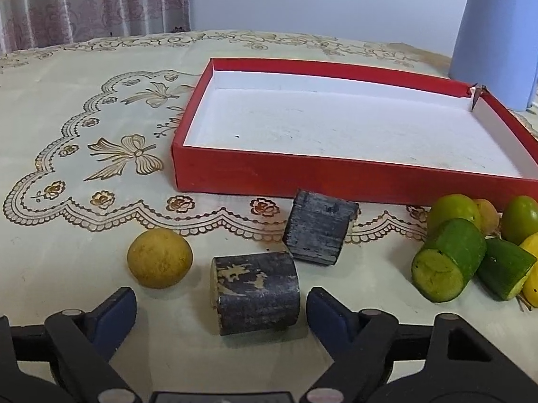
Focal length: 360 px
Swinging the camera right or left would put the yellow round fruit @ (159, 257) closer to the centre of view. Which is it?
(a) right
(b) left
(b)
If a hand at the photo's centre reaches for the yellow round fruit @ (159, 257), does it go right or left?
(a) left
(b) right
(a)
